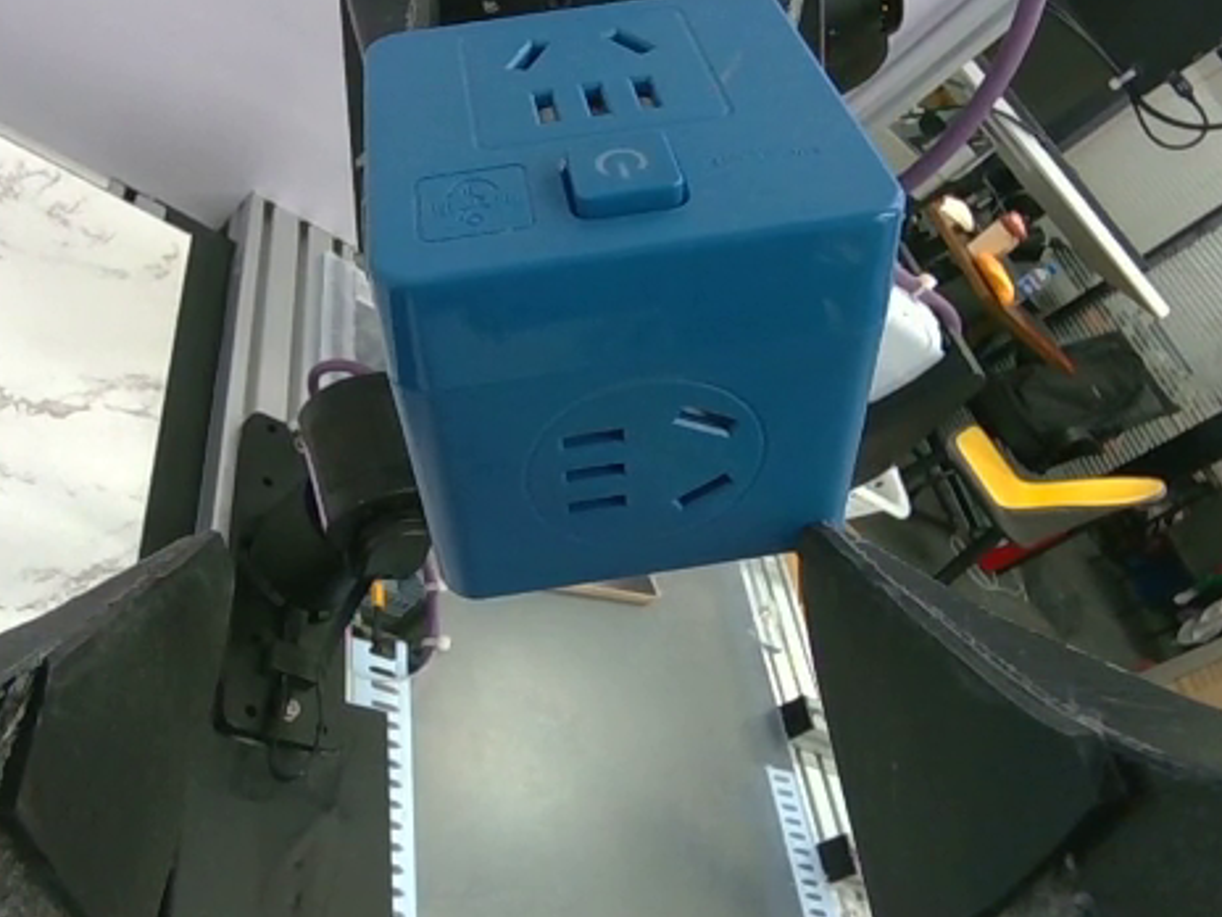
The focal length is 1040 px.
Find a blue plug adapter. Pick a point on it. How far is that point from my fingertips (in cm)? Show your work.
Where the fingertips would meet: at (512, 554), depth ~ 14.9 cm
Blue plug adapter: at (633, 212), depth ~ 10.9 cm
Ahead = object depth - fingertip depth = 10.9 - 14.9 = -4.0 cm
Right of the fingertips ~ 1.3 cm
Down from the fingertips ~ -4.1 cm
Straight-line distance = sqrt(ahead**2 + right**2 + down**2) = sqrt((-4.0)**2 + 1.3**2 + (-4.1)**2) = 5.9 cm
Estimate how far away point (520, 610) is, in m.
0.690
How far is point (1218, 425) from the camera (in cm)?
391.5
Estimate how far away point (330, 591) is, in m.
0.527
